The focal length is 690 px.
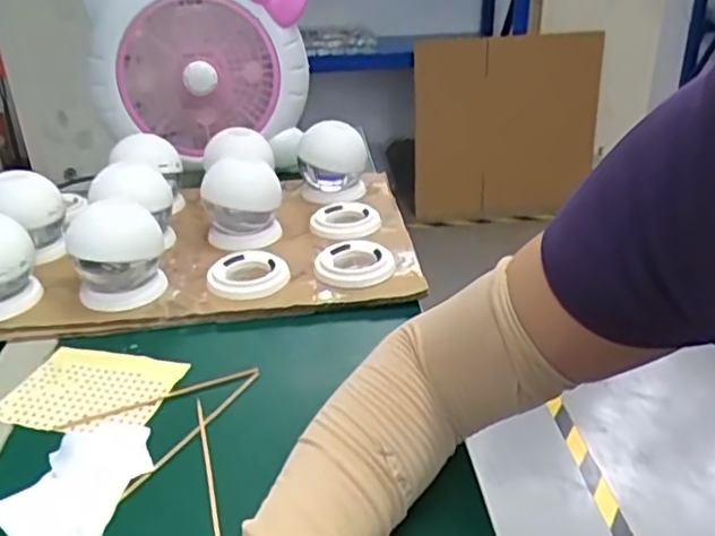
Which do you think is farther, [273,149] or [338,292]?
[273,149]

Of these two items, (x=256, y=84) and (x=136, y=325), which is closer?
(x=136, y=325)

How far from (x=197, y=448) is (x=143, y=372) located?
9.6cm

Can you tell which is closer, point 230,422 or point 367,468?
point 367,468

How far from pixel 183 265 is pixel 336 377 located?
0.19 meters

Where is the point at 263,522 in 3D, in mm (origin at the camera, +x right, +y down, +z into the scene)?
(-43, 117, 317)

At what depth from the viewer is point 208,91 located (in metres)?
0.89

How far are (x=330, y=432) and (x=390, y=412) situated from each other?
33 millimetres

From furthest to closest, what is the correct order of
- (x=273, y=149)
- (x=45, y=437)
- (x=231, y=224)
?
1. (x=273, y=149)
2. (x=231, y=224)
3. (x=45, y=437)

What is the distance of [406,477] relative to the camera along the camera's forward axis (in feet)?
1.18

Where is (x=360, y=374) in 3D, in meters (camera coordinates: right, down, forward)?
(0.002, 0.062, 0.400)

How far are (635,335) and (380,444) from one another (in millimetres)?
136

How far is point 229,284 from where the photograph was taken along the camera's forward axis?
0.60 metres

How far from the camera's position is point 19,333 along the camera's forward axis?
1.869 ft

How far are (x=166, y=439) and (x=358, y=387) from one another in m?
0.14

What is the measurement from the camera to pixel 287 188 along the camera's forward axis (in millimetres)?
866

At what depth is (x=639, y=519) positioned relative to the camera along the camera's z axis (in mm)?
1507

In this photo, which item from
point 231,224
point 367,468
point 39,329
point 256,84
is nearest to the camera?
point 367,468

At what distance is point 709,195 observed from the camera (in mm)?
246

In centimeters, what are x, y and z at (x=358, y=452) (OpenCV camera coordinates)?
(0.0, 9.4, 35.2)

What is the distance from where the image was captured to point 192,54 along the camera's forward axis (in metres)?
0.96

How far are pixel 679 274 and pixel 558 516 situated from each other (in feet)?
4.37

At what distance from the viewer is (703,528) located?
4.996ft
